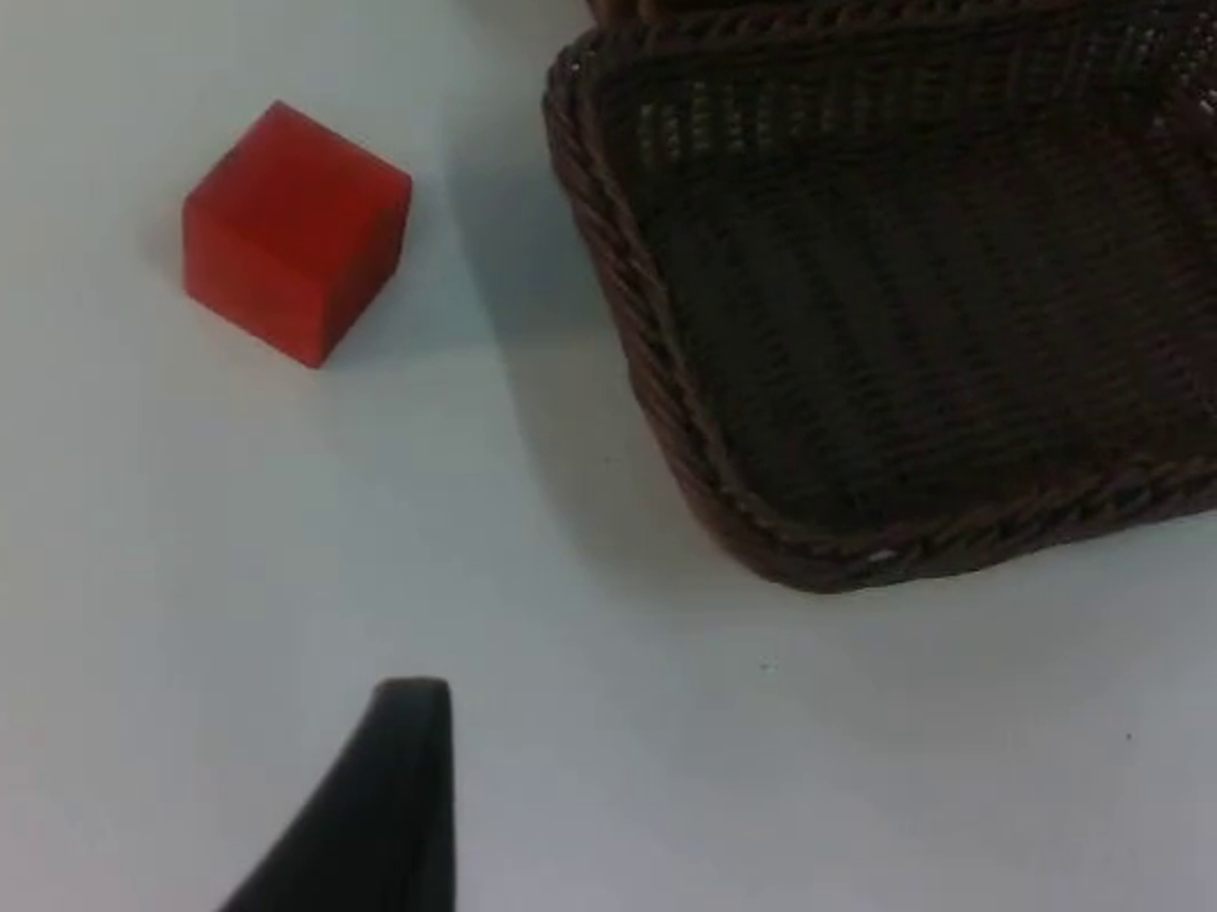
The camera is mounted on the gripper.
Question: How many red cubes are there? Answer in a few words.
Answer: One red cube

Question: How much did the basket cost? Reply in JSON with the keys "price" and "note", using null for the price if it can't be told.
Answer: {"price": null, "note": "The photo doesn't show what the basket cost."}

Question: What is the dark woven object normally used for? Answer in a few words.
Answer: Holding or storing things

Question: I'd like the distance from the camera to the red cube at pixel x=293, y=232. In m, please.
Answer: It's 0.401 m away.

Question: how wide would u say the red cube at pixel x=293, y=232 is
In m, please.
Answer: It measures about 0.067 m.

